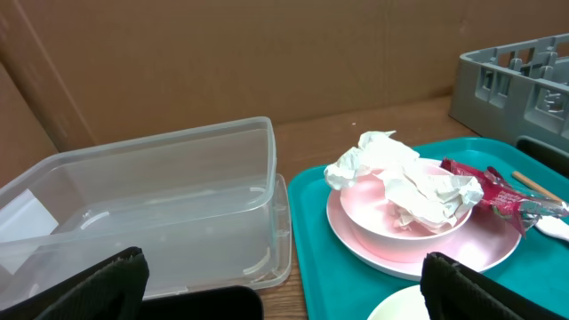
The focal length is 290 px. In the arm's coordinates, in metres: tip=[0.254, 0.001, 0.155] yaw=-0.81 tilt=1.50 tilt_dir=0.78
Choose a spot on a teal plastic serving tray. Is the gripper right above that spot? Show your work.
Teal plastic serving tray: pixel (347, 287)
Going straight down, the gripper lands: below the image
Error right in the image ≈ 0.031 m
Error up in the image ≈ 0.103 m
Image right, in the arm's axes = (cos(yaw), sin(yaw)) = (cos(-0.81), sin(-0.81)) = (0.689, -0.724)
Image up, in the arm's axes = (-sin(yaw), cos(yaw)) = (0.724, 0.689)
Move = error right * image right + error up * image up = 0.031 * (0.689, -0.724) + 0.103 * (0.724, 0.689) = (0.096, 0.049) m
Target = tip + move = (0.254, 0.001) + (0.096, 0.049) = (0.350, 0.050) m
Length of the move = sqrt(0.096^2 + 0.049^2) = 0.108 m
Lined up (within 0.02 m)? 0.108 >= 0.02, so no
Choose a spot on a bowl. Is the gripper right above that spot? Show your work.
Bowl: pixel (397, 244)
Going straight down, the gripper lands: below the image
Error right in the image ≈ 0.076 m
Error up in the image ≈ 0.107 m
Image right, in the arm's axes = (cos(yaw), sin(yaw)) = (cos(-0.81), sin(-0.81)) = (0.689, -0.724)
Image up, in the arm's axes = (-sin(yaw), cos(yaw)) = (0.724, 0.689)
Move = error right * image right + error up * image up = 0.076 * (0.689, -0.724) + 0.107 * (0.724, 0.689) = (0.130, 0.019) m
Target = tip + move = (0.254, 0.001) + (0.130, 0.019) = (0.384, 0.020) m
Length of the move = sqrt(0.130^2 + 0.019^2) = 0.131 m
Lined up (within 0.02 m)? 0.131 >= 0.02, so no
